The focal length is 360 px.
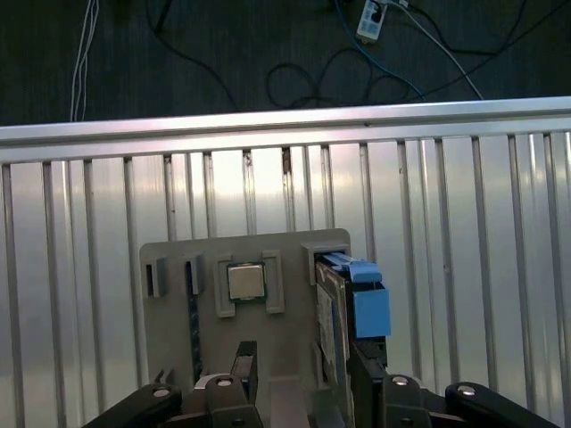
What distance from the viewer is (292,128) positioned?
0.367 m

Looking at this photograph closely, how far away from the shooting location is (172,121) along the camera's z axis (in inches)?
13.99

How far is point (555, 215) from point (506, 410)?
362 millimetres

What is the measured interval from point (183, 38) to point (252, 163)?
3.499 ft

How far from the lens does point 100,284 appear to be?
0.351 m

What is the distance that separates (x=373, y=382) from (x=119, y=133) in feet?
1.107

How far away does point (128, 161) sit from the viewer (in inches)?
14.21

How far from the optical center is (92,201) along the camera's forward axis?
14.03 inches

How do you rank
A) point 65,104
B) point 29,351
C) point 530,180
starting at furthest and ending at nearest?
point 65,104 > point 530,180 > point 29,351

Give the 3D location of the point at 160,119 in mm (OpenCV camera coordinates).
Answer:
(-125, -100, 355)

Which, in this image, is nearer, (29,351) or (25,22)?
(29,351)

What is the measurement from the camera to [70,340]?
348 millimetres

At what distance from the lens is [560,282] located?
37.0 centimetres

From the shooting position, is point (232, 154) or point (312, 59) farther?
point (312, 59)

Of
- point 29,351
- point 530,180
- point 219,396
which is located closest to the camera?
point 219,396

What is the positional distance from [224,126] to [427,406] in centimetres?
31.1

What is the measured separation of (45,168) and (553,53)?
5.322 feet

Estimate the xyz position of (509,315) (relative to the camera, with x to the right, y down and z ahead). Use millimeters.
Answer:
(237, 101, 366)

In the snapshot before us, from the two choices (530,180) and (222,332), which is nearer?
(222,332)

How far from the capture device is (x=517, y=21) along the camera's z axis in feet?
4.162

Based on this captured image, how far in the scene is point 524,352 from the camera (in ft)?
1.208

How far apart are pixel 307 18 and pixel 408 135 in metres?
1.057

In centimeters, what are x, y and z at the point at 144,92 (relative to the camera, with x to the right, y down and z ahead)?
(-47.8, -43.4, 120.0)
